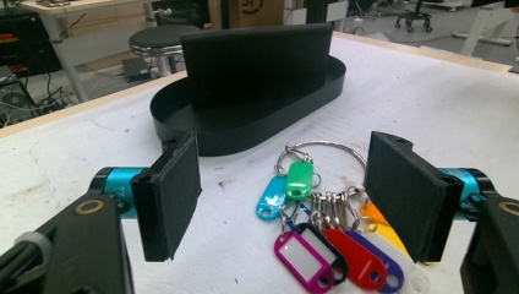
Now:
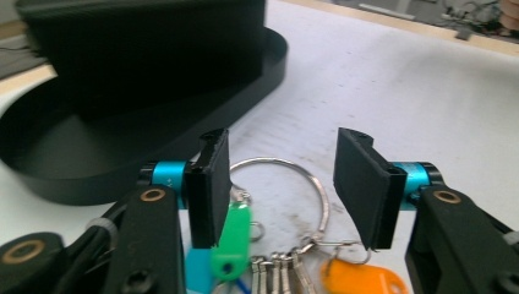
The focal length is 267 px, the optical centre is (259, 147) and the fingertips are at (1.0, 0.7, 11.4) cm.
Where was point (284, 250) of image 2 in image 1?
[335, 192]
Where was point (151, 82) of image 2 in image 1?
[243, 86]
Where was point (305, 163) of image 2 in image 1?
[354, 147]
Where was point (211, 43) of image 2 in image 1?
[289, 62]
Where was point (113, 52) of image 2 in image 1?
[224, 63]
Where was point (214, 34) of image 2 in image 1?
[292, 56]
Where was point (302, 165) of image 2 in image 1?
[352, 149]
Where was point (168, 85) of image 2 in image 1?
[254, 90]
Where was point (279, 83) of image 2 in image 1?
[337, 96]
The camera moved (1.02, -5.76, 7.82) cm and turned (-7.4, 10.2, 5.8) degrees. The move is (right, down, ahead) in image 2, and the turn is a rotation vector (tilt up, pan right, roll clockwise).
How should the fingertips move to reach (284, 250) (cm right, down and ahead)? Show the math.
In image 1: (335, 192)
Lens distortion: small
Without the rotation = (335, 192) rotated by (7.4, -10.2, -5.8) degrees = (287, 151)
Parallax in y = 151 - 250 = -99 px
Pixels from centre = 151 - 147 = 4 px
Depth = (focal length * move down - pixels from centre * move ahead) / parallax = (267 * (-5.76) - 4 * 7.82) / (-99) = (-1537.92 - 31.28) / (-99) = -1569.2 / (-99) = 15.9 cm
Right of the camera = (x - centre x) * depth / focal length = (284 - 259) * 15.9 / 267 = 1.5 cm
Down from the camera = (y - centre y) * depth / focal length = (250 - 147) * 15.9 / 267 = 6.1 cm
Offset = (right, down, depth) - fingertips = (1.5, 6.1, 15.9) - (1.0, 0.7, 11.4) = (0.5, 5.4, 4.5) cm
Between the fingers? no
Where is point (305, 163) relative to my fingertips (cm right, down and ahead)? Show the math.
In image 1: (354, 147)
Lens distortion: small
Without the rotation = (354, 147) rotated by (7.4, -10.2, -5.8) degrees = (302, 106)
Parallax in y = 106 - 163 = -57 px
Pixels from centre = 106 - 147 = -41 px
Depth = (focal length * move down - pixels from centre * move ahead) / parallax = (267 * (-5.76) - (-41) * 7.82) / (-57) = (-1537.92 - (-320.62)) / (-57) = -1217.3 / (-57) = 21.4 cm
Right of the camera = (x - centre x) * depth / focal length = (305 - 259) * 21.4 / 267 = 3.7 cm
Down from the camera = (y - centre y) * depth / focal length = (163 - 147) * 21.4 / 267 = 1.3 cm
Offset = (right, down, depth) - fingertips = (3.7, 1.3, 21.4) - (1.0, 0.7, 11.4) = (2.7, 0.6, 10.0) cm
Between the fingers? no
